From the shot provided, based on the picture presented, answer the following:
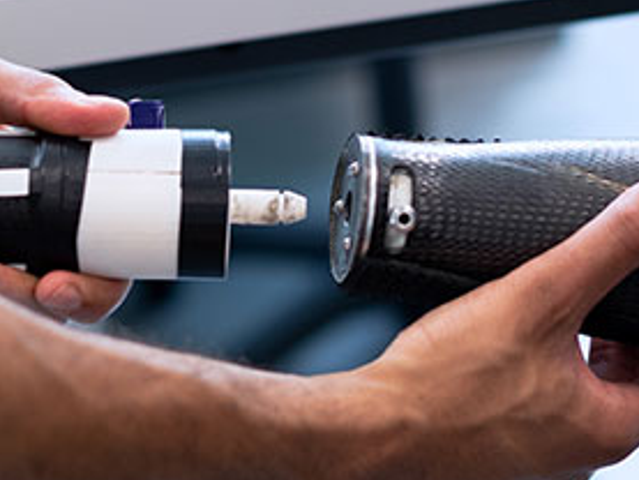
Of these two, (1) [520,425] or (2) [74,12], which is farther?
(2) [74,12]

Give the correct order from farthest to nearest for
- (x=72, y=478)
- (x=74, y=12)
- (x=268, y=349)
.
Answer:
1. (x=268, y=349)
2. (x=74, y=12)
3. (x=72, y=478)

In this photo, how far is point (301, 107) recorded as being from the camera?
111 cm

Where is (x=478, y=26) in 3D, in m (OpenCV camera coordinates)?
(0.09, -0.12, 0.91)

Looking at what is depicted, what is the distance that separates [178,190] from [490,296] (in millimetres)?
136

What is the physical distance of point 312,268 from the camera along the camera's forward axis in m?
1.47

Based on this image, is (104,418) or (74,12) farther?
(74,12)

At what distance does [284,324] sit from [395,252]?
767 mm

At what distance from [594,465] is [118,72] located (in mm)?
340

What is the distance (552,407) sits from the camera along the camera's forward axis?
70cm

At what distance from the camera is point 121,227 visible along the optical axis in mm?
676

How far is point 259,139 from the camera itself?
3.64 feet

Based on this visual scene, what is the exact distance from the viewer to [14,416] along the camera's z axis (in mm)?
558

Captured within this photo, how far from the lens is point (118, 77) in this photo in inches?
35.2

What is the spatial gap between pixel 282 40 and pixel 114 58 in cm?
9

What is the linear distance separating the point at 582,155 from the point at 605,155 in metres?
0.01

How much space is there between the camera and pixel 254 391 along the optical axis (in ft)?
2.10

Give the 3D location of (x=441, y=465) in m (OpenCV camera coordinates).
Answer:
(0.05, 0.09, 0.69)

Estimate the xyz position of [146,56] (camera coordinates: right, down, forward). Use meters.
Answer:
(-0.09, -0.10, 0.89)

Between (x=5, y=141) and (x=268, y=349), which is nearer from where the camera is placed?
(x=5, y=141)

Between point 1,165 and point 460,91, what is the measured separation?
598 mm

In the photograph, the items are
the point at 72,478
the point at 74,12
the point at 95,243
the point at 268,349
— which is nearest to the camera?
the point at 72,478

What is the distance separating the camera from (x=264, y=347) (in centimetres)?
146
